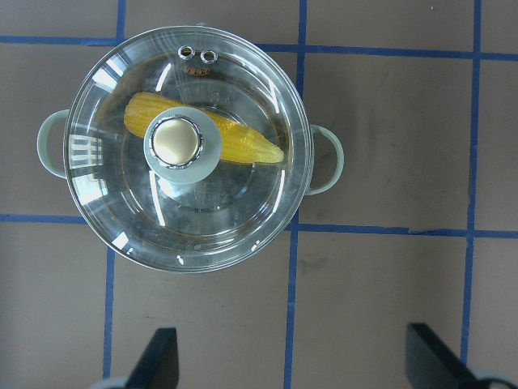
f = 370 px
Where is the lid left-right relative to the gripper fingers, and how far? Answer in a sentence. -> Lining my fingers up with the lid takes a sideways move of 3.2 inches to the left.
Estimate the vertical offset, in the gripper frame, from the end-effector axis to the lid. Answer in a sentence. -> In the tool frame, the up-or-down offset from the tool line to the lid is 3.4 inches up.
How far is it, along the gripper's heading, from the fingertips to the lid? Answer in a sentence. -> Along where the gripper points, the separation between its tips and the lid is 6.1 inches.
